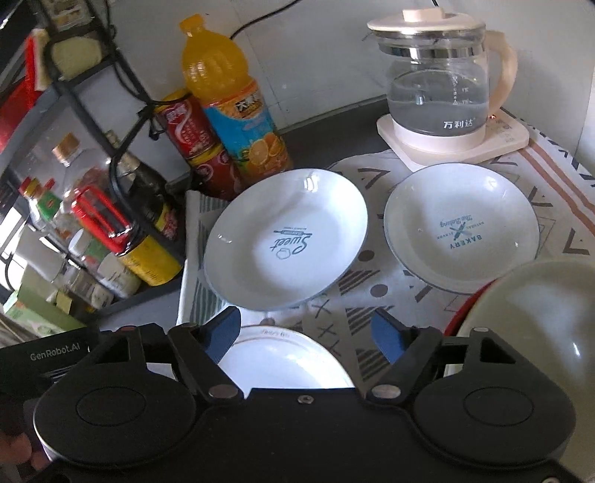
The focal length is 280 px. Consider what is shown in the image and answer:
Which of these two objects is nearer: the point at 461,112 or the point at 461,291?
the point at 461,291

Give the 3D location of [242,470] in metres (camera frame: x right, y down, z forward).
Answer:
(-0.011, 0.038, 0.034)

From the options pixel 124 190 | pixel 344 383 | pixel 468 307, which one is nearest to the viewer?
pixel 468 307

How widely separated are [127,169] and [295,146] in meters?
0.269

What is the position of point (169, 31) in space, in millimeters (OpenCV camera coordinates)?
(-197, -308, 271)

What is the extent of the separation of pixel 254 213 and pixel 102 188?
21.1 centimetres

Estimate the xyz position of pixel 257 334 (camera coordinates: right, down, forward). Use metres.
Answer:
(-0.047, 0.087, 0.258)

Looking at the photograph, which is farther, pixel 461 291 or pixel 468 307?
pixel 461 291

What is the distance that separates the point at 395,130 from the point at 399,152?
0.132 feet

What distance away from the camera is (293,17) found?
0.985 ft

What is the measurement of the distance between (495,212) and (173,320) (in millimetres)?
440

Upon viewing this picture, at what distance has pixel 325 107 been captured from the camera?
0.429 meters

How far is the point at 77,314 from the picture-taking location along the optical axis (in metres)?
0.390

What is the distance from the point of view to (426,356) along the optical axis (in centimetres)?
7.0

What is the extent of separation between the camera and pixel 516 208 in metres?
0.245

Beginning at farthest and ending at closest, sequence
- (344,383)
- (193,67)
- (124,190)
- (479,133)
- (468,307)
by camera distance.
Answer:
(479,133) → (193,67) → (124,190) → (344,383) → (468,307)

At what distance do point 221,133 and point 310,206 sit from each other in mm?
160

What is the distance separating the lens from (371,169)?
0.370 meters

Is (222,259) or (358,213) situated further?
(222,259)

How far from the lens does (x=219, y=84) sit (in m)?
0.289

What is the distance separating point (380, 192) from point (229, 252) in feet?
0.694

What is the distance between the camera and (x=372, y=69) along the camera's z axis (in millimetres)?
385

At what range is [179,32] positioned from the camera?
27.9cm
